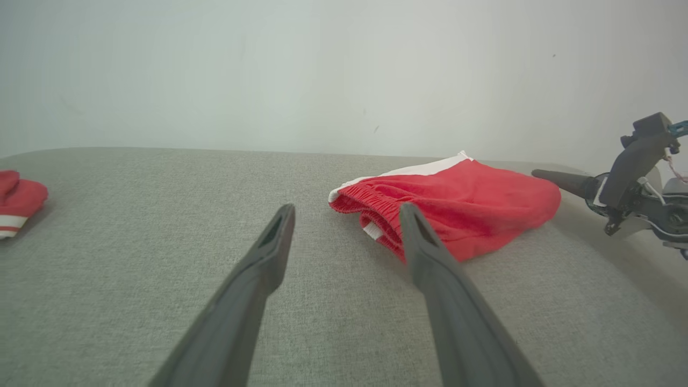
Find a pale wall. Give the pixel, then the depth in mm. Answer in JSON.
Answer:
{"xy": [322, 70], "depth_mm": 501}

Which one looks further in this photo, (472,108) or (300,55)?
(472,108)

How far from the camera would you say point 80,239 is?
213 mm

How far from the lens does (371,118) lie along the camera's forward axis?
0.571m

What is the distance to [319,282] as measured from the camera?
205 mm

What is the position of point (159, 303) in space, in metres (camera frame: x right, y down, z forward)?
(-0.129, 0.069, 0.177)

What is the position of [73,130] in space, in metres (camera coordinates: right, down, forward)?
(-0.529, -0.144, 0.481)

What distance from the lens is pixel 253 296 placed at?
2.75 inches

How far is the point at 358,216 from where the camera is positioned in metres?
0.274

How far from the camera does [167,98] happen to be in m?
0.481

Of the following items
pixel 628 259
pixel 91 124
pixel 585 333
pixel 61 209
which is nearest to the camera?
pixel 585 333

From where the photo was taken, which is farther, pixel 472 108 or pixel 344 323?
pixel 472 108

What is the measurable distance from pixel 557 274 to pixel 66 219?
18.38 inches

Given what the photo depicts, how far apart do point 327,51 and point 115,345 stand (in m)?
0.511

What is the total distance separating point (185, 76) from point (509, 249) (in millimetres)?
576

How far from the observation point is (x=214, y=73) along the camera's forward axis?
18.61 inches

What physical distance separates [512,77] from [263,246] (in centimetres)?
69.7

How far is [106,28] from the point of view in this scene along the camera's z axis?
40.8 centimetres
